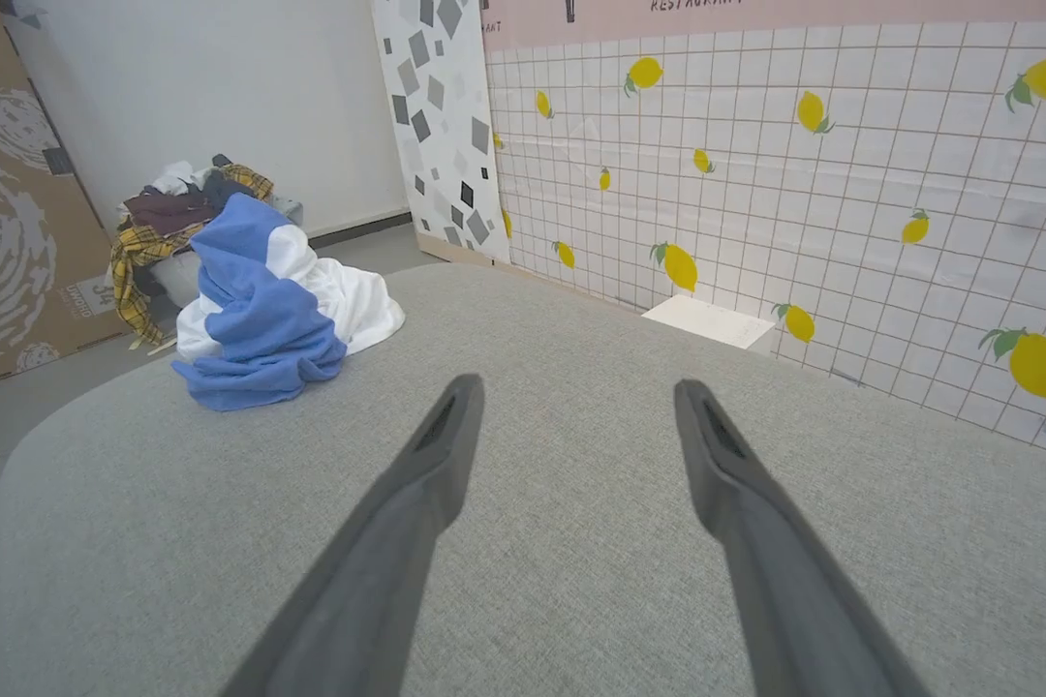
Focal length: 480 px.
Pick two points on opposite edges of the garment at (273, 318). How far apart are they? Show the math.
True size ≈ 15.6 cm
Edges: (216, 409), (314, 254)
Apparent size = √((314 - 216)² + (409 - 254)²) = 183 px
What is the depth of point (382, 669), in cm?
6.2
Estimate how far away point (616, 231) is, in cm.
110.0
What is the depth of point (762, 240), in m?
0.864
